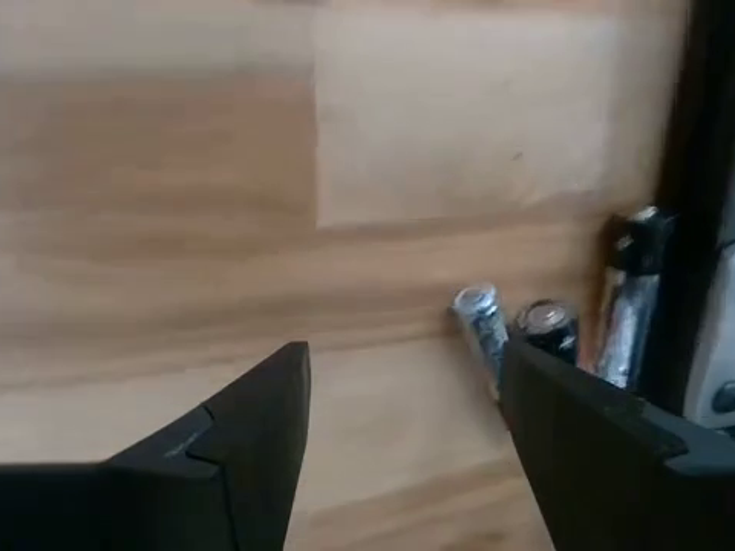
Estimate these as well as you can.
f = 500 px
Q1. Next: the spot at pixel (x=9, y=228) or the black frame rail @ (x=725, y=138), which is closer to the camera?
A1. Going with the spot at pixel (x=9, y=228).

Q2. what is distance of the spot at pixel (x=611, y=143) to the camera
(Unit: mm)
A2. The depth is 121 mm.

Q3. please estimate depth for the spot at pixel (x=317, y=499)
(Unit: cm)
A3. It's 14 cm away.

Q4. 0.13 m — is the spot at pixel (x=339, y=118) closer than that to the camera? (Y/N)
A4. Y

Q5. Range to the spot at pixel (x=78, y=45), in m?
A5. Roughly 0.09 m.

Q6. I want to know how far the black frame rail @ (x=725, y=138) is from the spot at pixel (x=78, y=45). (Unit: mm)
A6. roughly 138 mm

